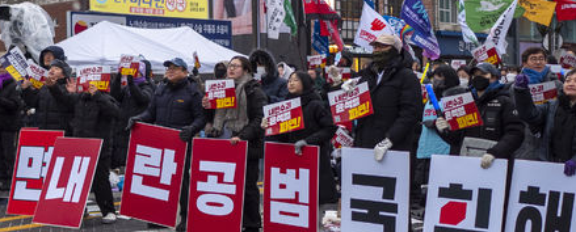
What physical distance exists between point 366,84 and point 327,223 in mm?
1665

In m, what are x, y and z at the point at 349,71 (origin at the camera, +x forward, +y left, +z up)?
(14.43, -1.03, 0.74)

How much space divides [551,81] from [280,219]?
3116 mm

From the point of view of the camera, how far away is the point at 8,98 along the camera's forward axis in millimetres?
11903

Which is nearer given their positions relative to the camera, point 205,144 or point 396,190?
point 396,190

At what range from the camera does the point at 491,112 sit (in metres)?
7.77

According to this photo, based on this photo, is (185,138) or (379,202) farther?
(185,138)

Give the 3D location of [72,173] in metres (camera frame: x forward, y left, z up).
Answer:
(8.99, 2.29, -0.61)

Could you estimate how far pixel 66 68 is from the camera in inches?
393

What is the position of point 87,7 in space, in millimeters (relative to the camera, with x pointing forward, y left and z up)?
(25699, 6079, 3303)

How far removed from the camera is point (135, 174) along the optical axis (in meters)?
8.83

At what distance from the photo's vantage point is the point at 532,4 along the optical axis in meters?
23.3

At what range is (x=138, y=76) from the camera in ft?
43.6

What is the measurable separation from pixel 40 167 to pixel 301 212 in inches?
149

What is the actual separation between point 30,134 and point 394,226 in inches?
191

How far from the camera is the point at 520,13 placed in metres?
23.1

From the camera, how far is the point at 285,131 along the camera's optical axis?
25.6 ft

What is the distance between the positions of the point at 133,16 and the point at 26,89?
12.6m

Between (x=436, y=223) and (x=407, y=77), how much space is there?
4.34ft

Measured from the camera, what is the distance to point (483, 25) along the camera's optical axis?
71.6 ft

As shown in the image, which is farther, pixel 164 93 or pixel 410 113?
pixel 164 93
